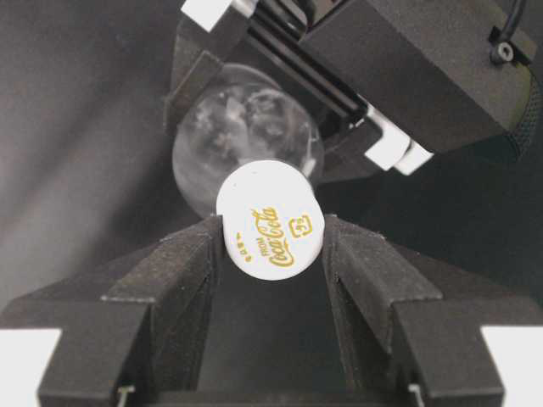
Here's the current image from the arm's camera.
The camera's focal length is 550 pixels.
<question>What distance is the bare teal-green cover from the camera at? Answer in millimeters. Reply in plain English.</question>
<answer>I don't see the bare teal-green cover anywhere in the frame.</answer>
<question>At which pixel can you see a white bottle cap, and how far away, in millimeters?</question>
<answer>(270, 214), 173 millimeters</answer>
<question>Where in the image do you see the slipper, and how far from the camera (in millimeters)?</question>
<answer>I don't see a slipper.</answer>
